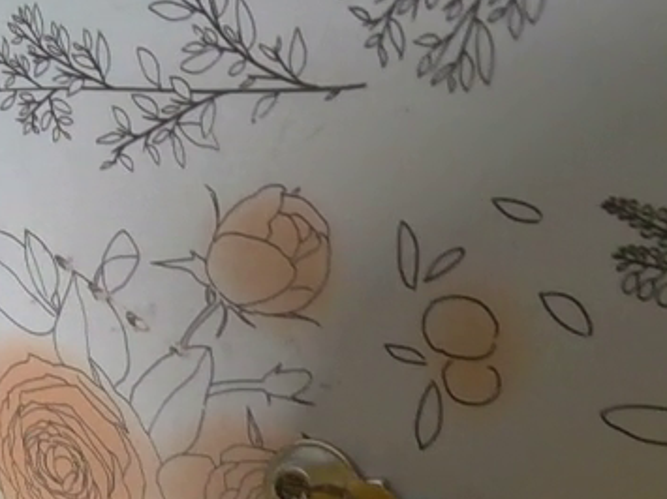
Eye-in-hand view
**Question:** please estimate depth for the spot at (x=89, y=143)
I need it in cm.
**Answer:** 10.3 centimetres

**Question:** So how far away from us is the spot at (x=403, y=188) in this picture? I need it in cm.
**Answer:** 8.4 centimetres

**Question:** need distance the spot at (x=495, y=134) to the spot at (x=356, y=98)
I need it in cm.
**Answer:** 1.6 centimetres

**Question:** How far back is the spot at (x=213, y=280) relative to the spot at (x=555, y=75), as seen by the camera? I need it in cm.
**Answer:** 2.3 centimetres

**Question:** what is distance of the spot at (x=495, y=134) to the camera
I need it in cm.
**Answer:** 7.8 centimetres

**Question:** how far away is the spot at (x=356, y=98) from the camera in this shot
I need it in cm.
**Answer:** 8.4 centimetres

